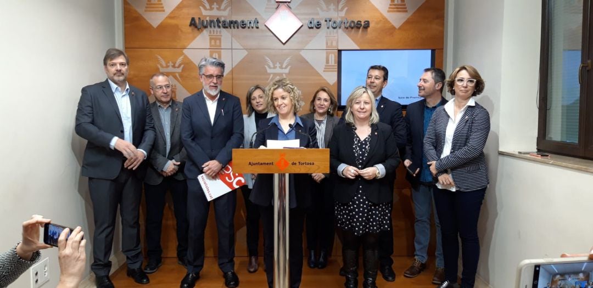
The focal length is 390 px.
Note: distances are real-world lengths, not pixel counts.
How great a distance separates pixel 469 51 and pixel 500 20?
22.7 inches

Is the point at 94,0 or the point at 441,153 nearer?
the point at 441,153

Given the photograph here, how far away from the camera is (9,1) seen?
2.40m

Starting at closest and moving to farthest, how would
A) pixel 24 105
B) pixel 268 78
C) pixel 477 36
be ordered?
1. pixel 24 105
2. pixel 477 36
3. pixel 268 78

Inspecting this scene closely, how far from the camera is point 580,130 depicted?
8.20ft

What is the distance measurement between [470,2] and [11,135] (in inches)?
146

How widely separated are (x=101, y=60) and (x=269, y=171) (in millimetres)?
2508

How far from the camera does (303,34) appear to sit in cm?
396

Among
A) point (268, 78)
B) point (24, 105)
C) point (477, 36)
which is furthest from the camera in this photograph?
point (268, 78)

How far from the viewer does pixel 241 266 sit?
3771 mm

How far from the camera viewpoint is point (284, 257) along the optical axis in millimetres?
2229

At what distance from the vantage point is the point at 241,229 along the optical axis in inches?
159

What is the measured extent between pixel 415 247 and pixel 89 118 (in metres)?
2.96

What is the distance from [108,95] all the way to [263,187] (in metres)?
1.45

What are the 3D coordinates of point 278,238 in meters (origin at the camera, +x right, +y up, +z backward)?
(-0.11, -0.54, -2.22)

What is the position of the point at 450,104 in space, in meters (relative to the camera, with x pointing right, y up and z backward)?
(1.15, 0.30, -2.91)

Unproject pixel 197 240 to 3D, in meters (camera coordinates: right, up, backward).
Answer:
(-0.81, -0.79, -3.17)

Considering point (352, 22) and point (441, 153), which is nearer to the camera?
point (441, 153)

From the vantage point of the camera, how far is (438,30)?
3934 mm

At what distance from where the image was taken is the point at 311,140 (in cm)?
279

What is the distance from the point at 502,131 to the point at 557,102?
408 millimetres

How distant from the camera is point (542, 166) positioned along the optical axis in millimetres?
2461
